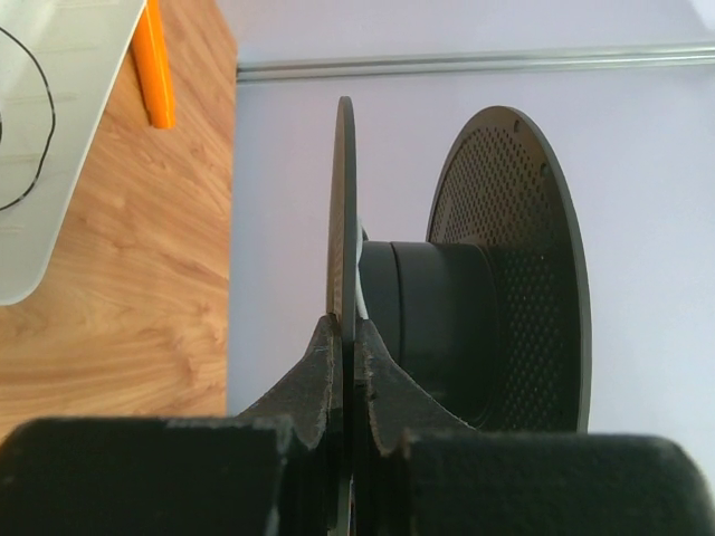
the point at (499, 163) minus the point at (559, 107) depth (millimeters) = -745
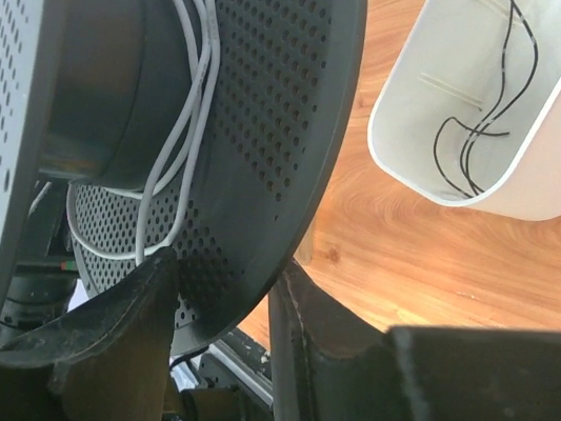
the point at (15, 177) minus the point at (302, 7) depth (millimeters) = -29
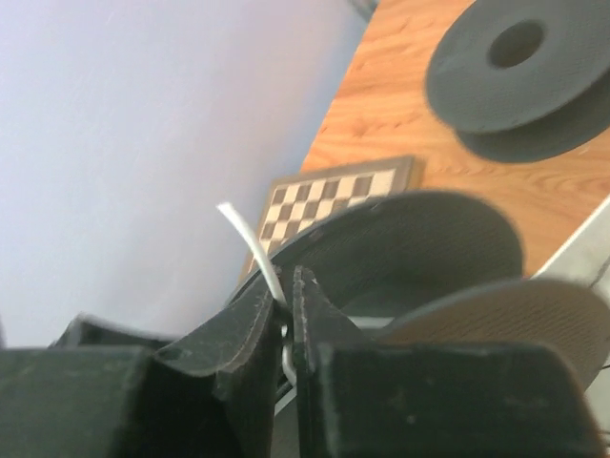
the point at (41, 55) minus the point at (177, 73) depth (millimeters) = -98
